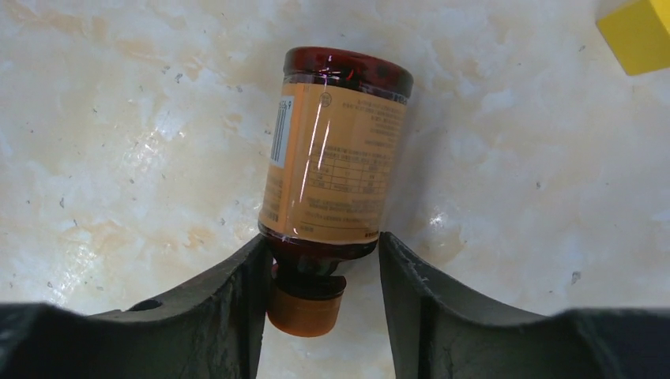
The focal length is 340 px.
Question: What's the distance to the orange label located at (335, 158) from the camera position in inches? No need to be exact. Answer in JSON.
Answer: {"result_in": 4}

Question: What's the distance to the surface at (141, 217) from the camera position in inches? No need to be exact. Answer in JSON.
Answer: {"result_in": 6}

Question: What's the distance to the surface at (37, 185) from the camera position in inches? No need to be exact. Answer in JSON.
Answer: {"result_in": 7}

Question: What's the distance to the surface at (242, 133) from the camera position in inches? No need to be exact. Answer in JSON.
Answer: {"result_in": 6}

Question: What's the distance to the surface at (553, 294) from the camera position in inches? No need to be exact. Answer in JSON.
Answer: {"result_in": 6}

